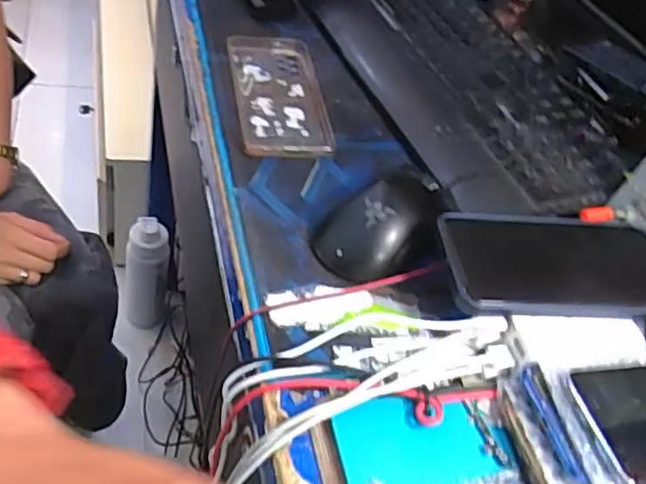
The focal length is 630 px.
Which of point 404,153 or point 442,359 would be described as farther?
point 404,153

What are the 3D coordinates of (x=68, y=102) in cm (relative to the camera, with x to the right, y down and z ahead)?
(-76.5, -41.9, 187.1)

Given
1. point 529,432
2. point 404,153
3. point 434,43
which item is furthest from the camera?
point 434,43

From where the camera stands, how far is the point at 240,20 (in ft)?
2.18

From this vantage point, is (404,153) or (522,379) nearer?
(522,379)

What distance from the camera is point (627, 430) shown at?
0.46 meters

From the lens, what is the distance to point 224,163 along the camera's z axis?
1.647 ft

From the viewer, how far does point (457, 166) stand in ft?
1.75

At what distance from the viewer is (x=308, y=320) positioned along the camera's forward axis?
406mm

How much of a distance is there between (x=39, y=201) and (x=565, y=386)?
611 mm

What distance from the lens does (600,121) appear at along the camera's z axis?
0.60 metres

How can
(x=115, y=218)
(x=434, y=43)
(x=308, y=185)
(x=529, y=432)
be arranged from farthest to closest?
(x=115, y=218) → (x=434, y=43) → (x=308, y=185) → (x=529, y=432)

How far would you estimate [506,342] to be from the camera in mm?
404

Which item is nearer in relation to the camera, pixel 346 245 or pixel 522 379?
pixel 522 379

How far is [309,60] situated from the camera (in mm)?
620

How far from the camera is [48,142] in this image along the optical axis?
1903 millimetres

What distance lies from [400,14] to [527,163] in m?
0.24

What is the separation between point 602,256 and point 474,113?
199mm

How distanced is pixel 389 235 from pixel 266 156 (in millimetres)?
132

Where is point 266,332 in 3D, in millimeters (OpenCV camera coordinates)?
(-36, 58, 400)

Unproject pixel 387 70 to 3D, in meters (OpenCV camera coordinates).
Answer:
(0.062, -0.166, 0.618)

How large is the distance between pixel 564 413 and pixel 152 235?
0.91m

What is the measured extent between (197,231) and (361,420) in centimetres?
93.4
